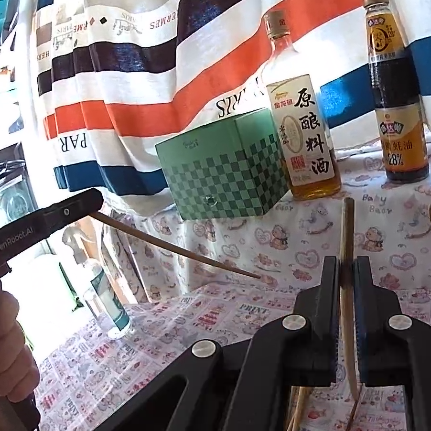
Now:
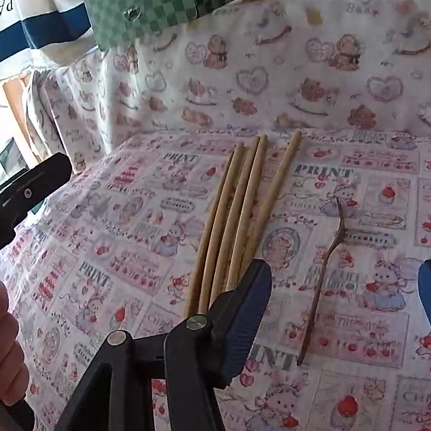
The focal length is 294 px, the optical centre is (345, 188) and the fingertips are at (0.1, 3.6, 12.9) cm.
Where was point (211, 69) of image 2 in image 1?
[276, 249]
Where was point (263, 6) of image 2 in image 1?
[310, 207]
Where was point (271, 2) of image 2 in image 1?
[315, 203]
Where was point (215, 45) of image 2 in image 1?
[277, 233]
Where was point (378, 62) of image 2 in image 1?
[396, 245]
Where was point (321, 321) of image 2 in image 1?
[357, 419]
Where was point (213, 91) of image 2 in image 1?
[278, 264]
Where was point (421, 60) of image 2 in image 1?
[426, 240]
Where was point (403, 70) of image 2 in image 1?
[414, 248]
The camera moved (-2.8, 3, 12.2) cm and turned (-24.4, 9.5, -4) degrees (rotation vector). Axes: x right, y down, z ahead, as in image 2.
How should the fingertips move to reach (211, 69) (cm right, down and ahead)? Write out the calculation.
Match in image 1: (276, 249)
Lens distortion: too large to triangulate
Estimated depth: about 26.9 cm
Right of the camera: about -14.2 cm
Down from the camera: about -12.6 cm
From the fingertips = (right, down, depth) - fingertips = (-14.2, -12.6, 26.9) - (0.1, 3.6, 12.9) = (-14.3, -16.2, 14.0) cm
Between the fingers? no
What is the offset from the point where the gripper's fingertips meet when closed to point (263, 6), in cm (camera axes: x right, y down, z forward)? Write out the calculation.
Match in image 1: (310, 207)
Lens distortion: too large to triangulate
Estimated depth: about 22.7 cm
Right of the camera: about -7.7 cm
Down from the camera: about -16.9 cm
From the fingertips = (right, down, depth) - fingertips = (-7.7, -16.9, 22.7) - (0.1, 3.6, 12.9) = (-7.8, -20.5, 9.8) cm
Between the fingers? no
